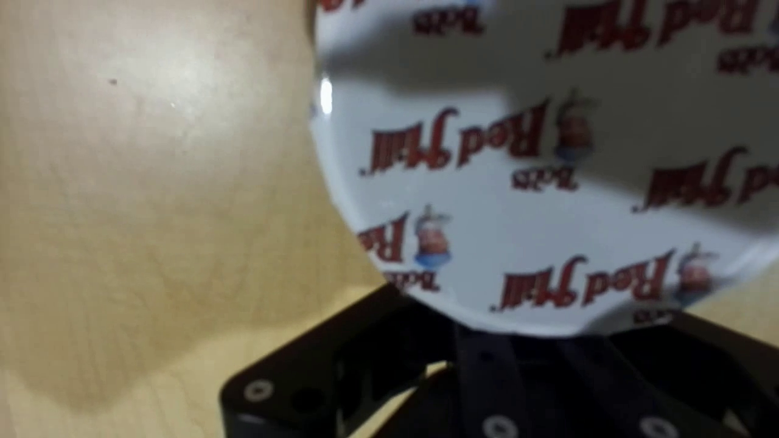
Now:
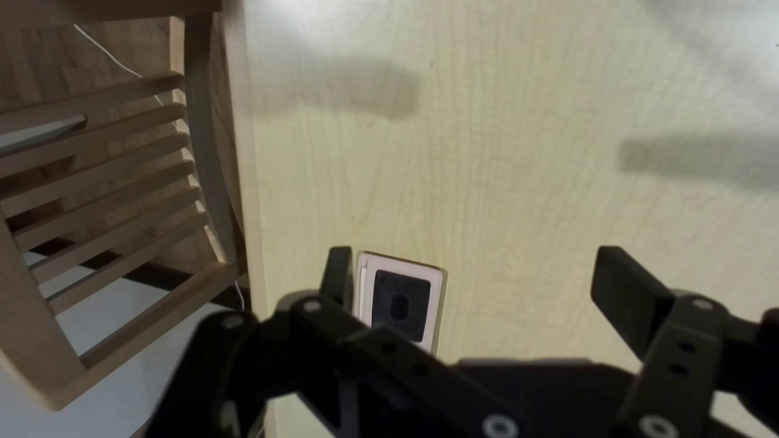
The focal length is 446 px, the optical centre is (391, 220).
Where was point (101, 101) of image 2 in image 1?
out of view
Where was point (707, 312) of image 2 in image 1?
on the gripper
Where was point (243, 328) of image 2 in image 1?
on the gripper
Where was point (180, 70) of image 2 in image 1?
out of view
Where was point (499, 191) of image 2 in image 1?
out of view
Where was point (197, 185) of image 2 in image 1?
out of view
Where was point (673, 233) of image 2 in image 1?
out of view
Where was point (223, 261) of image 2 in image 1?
out of view
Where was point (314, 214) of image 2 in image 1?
out of view
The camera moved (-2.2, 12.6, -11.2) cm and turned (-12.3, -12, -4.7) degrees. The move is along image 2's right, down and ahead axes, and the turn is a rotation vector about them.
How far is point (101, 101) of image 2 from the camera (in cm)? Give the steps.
Same point in image 1: out of view, so can't triangulate
Depth by eye ≈ 57.0 cm
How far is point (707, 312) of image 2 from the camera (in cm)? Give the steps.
Same point in image 1: it moves with the camera, so can't triangulate
Depth by eye ≈ 11.2 cm
